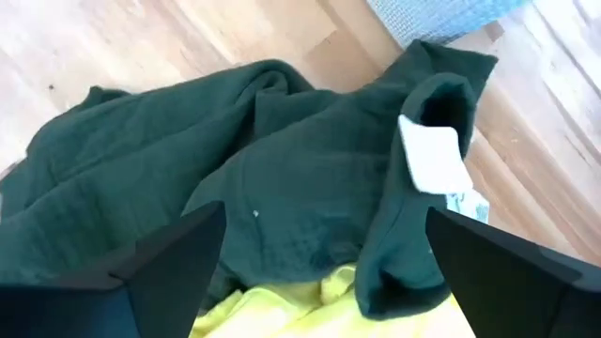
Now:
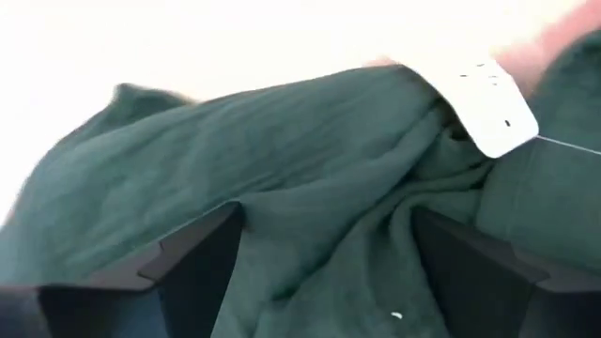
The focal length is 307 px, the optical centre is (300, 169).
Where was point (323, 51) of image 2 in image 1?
[184, 73]
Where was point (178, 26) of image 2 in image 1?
[103, 65]
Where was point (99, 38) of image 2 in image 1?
[56, 74]
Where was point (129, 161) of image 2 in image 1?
[75, 127]
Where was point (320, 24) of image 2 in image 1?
[181, 60]
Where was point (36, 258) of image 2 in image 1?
[22, 182]
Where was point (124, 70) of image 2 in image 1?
[72, 90]
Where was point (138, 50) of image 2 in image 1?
[80, 78]
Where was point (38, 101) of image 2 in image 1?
[17, 110]
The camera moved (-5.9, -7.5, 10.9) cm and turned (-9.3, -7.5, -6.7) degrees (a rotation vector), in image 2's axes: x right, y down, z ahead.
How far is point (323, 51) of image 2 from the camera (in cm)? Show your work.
Match in image 1: (184, 73)
Lens distortion: small
Without the rotation = (184, 73) rotated by (9.3, 7.5, 6.7) degrees = (237, 9)
Disparity in x = 237 − 323 = -86 px
Pixels from centre = 237 − 300 = -63 px
Depth = (focal length × move right − pixels from centre × move ahead) ÷ disparity = (307 × (-5.9) − (-63) × 10.9) ÷ (-86) = (-1811.3 − (-686.7)) ÷ (-86) = -1124.6 ÷ (-86) = 13.1 cm
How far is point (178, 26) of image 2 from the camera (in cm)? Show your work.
Match in image 1: (103, 65)
Lens distortion: small
Without the rotation = (103, 65) rotated by (9.3, 7.5, 6.7) degrees = (159, -5)
Disparity in y = -5 − 26 = -31 px
Pixels from centre = -5 − 169 = -174 px
Depth = (focal length × move down − pixels from centre × move ahead) ÷ disparity = (307 × (-7.5) − (-174) × 10.9) ÷ (-31) = (-2302.5 − (-1896.6)) ÷ (-31) = -405.9 ÷ (-31) = 13.1 cm
